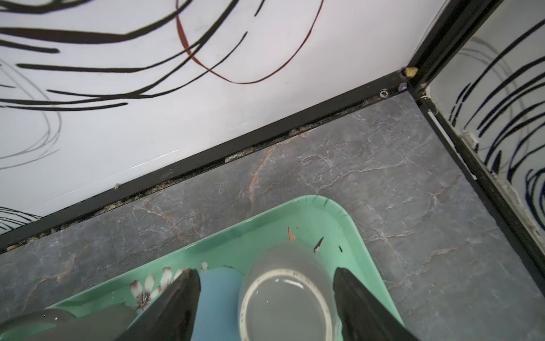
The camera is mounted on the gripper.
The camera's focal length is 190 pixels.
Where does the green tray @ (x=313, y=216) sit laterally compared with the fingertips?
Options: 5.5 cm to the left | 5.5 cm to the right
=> 5.5 cm to the right
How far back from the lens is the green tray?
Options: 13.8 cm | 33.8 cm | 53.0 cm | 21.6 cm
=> 21.6 cm
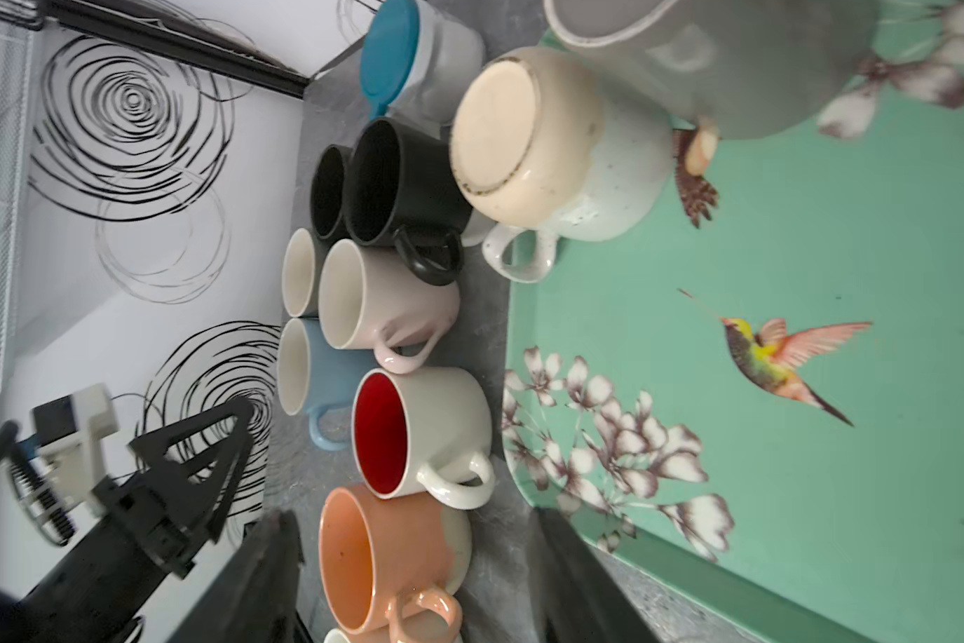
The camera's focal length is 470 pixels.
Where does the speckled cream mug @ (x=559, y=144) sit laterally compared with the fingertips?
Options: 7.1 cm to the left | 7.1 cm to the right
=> 7.1 cm to the right
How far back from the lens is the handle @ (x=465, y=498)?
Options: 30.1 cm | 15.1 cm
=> 30.1 cm
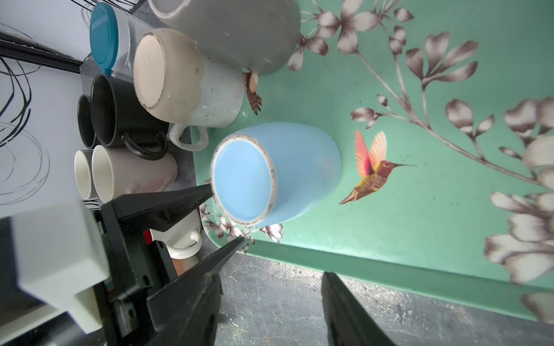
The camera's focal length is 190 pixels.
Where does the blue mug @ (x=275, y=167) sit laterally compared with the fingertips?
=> 0.4 cm to the right
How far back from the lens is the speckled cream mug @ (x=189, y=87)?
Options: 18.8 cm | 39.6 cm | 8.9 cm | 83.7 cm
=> 18.8 cm
